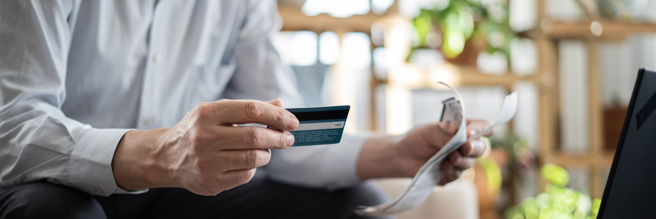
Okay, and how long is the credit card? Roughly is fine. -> 8 centimetres.
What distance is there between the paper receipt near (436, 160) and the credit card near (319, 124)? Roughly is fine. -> 16 centimetres.
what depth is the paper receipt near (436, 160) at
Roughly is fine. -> 54 centimetres.
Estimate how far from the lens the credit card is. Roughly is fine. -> 47 centimetres.
